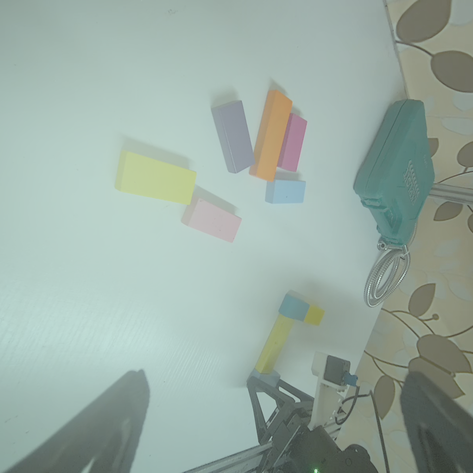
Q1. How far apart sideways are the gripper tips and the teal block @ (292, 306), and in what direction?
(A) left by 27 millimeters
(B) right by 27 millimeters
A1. (B)

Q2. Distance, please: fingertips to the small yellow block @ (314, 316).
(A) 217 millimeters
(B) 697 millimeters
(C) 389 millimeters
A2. (C)

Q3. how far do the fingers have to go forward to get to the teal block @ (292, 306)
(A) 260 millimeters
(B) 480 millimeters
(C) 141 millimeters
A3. (A)

